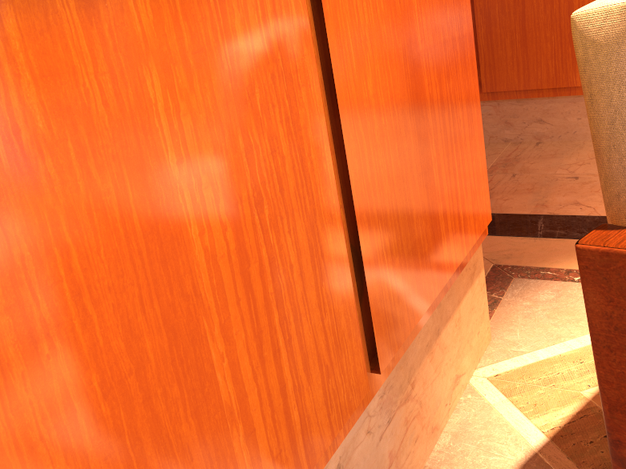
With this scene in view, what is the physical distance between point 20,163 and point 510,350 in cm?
164

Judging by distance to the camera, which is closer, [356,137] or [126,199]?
[126,199]

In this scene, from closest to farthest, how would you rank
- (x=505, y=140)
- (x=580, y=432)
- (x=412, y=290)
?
(x=412, y=290)
(x=580, y=432)
(x=505, y=140)

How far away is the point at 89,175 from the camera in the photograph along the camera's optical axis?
2.27 feet

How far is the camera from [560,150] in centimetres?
359

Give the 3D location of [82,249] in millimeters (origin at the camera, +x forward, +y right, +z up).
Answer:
(690, -226, -15)

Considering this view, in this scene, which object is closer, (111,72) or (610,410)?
(111,72)

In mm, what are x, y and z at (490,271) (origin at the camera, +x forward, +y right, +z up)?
(2465, 604, -125)

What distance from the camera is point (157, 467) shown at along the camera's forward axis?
0.80m

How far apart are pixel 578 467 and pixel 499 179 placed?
6.38 ft

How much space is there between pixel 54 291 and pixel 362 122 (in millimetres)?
689

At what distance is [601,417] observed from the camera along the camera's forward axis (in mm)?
1690

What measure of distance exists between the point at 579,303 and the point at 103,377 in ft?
5.80

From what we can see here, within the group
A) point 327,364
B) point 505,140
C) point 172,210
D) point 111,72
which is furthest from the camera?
point 505,140

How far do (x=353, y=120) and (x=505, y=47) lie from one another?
271cm

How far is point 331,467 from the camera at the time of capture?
1244 millimetres

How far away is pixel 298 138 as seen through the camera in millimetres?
1035

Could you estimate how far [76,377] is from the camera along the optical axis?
2.27ft

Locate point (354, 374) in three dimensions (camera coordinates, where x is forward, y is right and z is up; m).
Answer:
(1.22, 0.07, -0.24)

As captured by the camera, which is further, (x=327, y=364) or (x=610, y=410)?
(x=610, y=410)

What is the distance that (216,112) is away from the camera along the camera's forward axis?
863 mm

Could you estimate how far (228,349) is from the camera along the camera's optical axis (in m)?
0.91

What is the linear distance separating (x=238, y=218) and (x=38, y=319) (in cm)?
32
